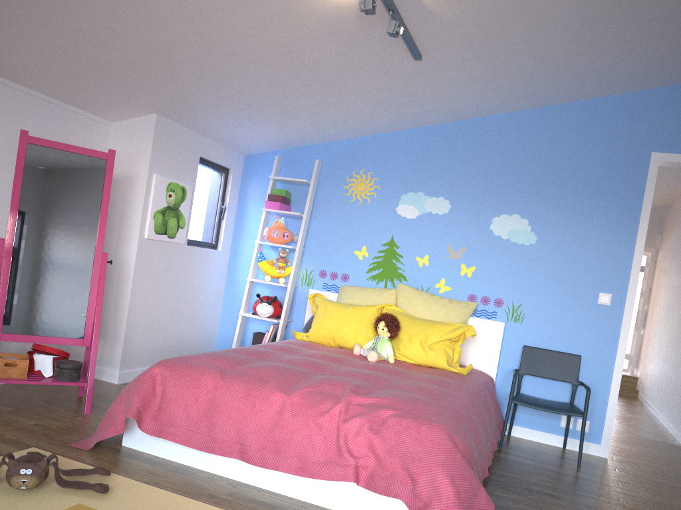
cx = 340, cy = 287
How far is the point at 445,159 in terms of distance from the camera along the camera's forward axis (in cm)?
450

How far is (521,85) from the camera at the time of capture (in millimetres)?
3821

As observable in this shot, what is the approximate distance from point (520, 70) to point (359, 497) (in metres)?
2.67

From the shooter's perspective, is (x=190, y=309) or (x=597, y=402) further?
(x=190, y=309)

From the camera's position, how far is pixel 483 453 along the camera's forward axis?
2977mm

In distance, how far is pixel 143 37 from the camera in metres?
2.88

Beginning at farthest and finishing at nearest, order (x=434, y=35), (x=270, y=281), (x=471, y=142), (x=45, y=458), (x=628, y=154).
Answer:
(x=270, y=281), (x=471, y=142), (x=628, y=154), (x=434, y=35), (x=45, y=458)

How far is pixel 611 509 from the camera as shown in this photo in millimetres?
3047

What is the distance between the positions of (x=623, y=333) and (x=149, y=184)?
134 inches

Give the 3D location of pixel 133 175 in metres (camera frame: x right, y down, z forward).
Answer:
(-1.40, -0.76, 3.99)

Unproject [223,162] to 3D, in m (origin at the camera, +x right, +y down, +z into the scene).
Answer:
(-0.95, -1.02, 4.78)

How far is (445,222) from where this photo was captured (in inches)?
177

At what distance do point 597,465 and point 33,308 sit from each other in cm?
357

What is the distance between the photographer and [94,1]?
254 centimetres

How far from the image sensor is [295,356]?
3.38m

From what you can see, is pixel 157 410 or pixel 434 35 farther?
pixel 434 35

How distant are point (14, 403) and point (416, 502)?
2324 mm

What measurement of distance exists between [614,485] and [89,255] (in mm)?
3321

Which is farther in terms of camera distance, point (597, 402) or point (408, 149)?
point (408, 149)

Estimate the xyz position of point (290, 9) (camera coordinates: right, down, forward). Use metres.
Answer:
(-0.23, -1.28, 2.70)

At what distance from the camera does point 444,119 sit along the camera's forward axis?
4.42m

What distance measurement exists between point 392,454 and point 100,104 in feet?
9.41

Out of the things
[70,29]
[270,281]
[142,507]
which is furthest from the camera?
[270,281]
